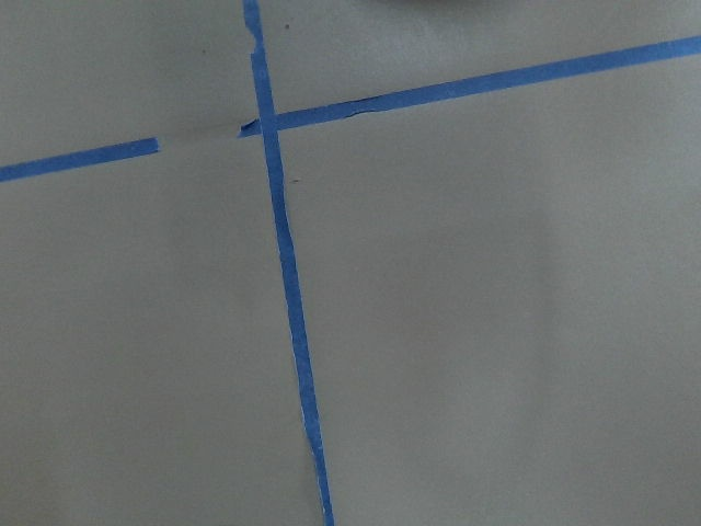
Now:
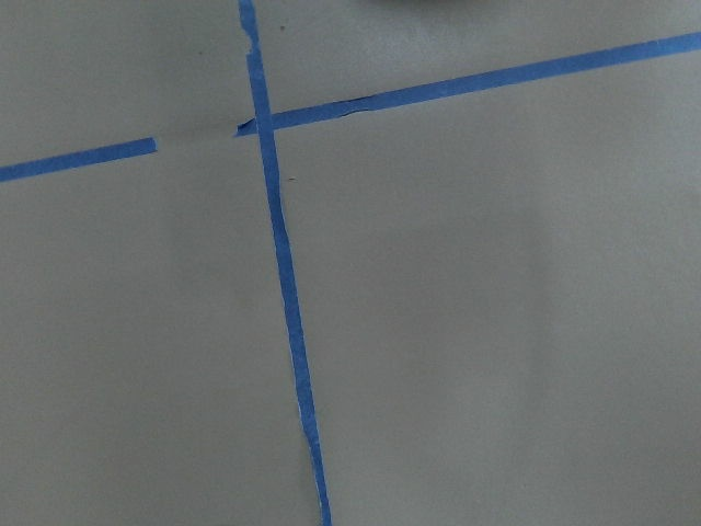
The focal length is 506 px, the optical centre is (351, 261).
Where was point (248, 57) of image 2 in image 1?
[252, 56]
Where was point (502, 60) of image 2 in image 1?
[510, 61]
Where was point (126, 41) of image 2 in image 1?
[128, 39]
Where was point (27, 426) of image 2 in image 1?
[27, 430]
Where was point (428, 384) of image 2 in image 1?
[434, 389]
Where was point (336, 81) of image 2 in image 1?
[342, 81]
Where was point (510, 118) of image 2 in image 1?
[519, 120]
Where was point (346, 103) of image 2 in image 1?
[352, 104]
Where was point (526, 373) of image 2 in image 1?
[533, 379]
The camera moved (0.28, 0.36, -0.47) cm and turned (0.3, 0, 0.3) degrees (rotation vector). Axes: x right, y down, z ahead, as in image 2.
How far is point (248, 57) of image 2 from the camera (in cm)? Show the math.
In image 1: (252, 56)
Lens distortion: small
With the camera's turn undone = (252, 56) rotated by (-0.3, 0, -0.3) degrees = (251, 60)
Parallax in x = 251 - 248 = 3 px, too small to triangulate
Estimated depth ≈ 31.8 cm
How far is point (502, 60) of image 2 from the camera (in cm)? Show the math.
In image 1: (510, 61)
Lens distortion: small
With the camera's turn undone = (510, 61) rotated by (-0.3, 0, -0.3) degrees = (509, 63)
Parallax in x = 509 - 502 = 7 px, too small to triangulate
Estimated depth ≈ 30.5 cm
